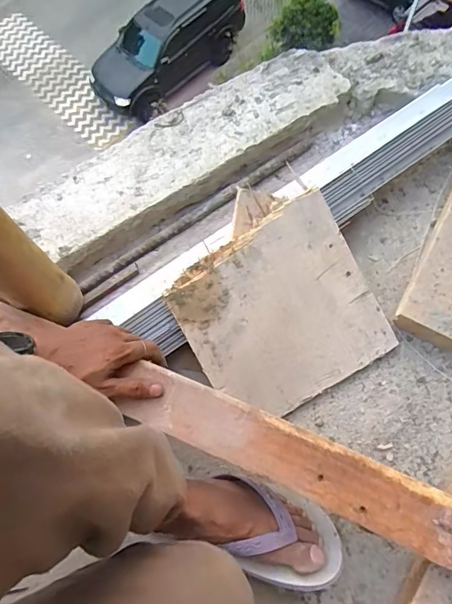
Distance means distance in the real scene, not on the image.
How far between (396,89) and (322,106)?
130 mm

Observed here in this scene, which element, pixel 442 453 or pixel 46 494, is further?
pixel 442 453

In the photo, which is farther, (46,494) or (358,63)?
(358,63)

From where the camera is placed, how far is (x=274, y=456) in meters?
0.454

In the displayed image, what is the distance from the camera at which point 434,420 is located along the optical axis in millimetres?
572

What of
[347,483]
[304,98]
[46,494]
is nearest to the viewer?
[46,494]

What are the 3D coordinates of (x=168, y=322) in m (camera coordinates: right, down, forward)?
(-0.076, 0.027, 0.577)

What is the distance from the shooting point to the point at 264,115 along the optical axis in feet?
2.364

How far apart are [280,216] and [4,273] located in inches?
13.24

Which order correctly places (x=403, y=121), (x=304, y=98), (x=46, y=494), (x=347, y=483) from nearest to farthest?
1. (x=46, y=494)
2. (x=347, y=483)
3. (x=403, y=121)
4. (x=304, y=98)

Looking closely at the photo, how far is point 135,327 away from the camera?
0.570 m

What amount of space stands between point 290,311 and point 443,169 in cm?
37.7

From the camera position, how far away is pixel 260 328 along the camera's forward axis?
1.889 ft

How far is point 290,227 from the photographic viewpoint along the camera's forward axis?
0.578 m

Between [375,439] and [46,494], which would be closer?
[46,494]

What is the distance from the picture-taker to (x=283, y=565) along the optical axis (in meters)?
0.469

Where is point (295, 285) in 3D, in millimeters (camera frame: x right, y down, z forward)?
(92, -22, 582)

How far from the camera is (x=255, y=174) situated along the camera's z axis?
2.379ft

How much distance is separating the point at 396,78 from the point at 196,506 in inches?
29.19

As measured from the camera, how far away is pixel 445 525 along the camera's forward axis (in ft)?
1.388

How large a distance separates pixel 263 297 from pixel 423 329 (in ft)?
0.714

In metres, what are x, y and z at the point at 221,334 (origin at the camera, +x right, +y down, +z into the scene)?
(-0.006, 0.043, 0.568)

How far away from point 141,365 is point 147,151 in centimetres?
38.2
